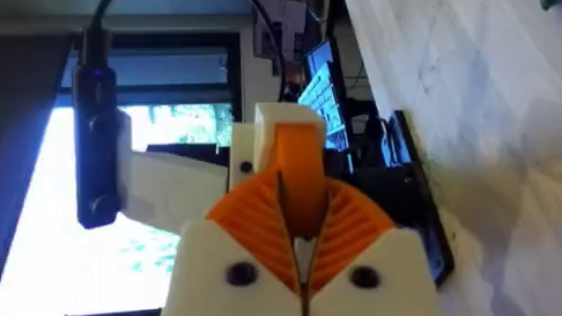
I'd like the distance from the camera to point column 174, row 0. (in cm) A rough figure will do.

363cm

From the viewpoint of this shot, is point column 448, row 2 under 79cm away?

Yes

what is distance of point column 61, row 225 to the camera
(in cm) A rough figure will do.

287cm

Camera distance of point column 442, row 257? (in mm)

379mm

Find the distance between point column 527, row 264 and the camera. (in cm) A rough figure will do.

27cm

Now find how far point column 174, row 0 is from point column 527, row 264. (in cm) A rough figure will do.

380cm

